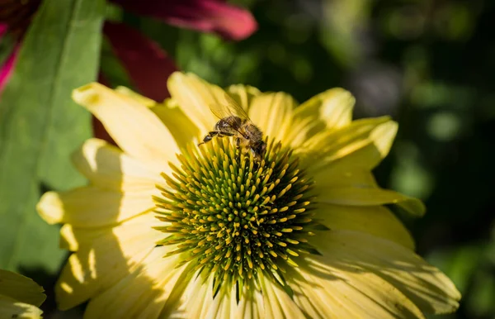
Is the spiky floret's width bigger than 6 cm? nope
